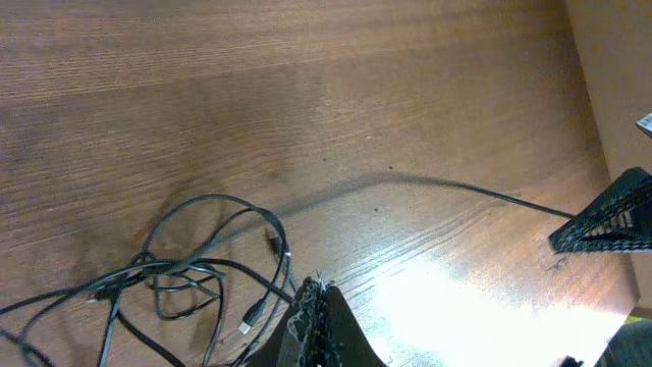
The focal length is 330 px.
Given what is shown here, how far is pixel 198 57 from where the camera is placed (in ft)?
1.041

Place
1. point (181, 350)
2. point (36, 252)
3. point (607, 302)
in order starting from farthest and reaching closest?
point (607, 302), point (181, 350), point (36, 252)

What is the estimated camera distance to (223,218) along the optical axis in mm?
314

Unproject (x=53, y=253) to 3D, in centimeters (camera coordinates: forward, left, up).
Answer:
(24.8, 20.7, -5.2)

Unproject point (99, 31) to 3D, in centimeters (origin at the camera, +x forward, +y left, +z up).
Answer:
(27.8, 19.3, 13.0)

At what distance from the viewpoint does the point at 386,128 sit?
42.9 centimetres

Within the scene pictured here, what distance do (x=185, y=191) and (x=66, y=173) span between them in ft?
0.291

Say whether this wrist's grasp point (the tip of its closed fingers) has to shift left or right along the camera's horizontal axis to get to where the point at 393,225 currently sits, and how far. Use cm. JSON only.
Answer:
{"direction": "right", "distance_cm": 8.5}

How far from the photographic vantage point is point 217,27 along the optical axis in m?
0.330

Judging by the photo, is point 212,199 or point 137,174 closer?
point 137,174

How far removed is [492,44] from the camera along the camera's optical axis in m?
0.575

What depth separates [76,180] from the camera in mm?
260

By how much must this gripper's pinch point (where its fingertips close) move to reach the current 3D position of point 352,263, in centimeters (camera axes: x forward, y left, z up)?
(28.7, -3.1, -5.8)

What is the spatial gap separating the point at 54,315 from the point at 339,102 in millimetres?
330

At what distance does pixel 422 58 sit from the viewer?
479mm

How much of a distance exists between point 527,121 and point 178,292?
627mm

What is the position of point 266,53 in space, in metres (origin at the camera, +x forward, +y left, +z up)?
(0.354, 0.065, 0.140)

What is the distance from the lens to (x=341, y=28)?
0.409m

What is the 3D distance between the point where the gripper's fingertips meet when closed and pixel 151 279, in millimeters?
240

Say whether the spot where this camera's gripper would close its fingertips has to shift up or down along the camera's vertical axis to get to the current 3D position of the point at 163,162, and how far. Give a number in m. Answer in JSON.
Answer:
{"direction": "up", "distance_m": 0.053}

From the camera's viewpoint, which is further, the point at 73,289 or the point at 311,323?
the point at 73,289

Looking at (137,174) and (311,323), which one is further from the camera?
(137,174)

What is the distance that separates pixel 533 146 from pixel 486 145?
14.5 centimetres

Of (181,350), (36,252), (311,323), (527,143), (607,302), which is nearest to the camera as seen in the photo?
(311,323)

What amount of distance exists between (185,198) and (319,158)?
147mm

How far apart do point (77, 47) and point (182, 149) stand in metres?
0.114

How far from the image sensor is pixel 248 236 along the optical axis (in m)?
0.324
